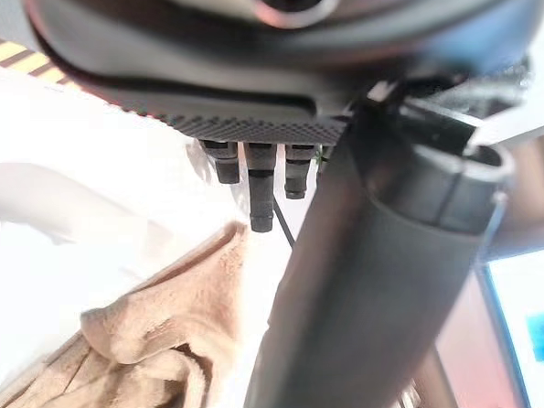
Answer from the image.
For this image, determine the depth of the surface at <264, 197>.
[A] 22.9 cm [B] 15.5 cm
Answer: B
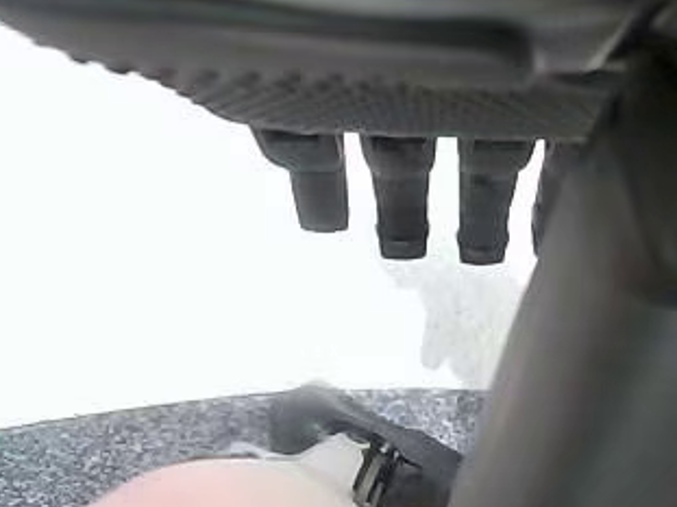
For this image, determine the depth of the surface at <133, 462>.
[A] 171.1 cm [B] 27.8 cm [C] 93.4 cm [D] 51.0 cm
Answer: D
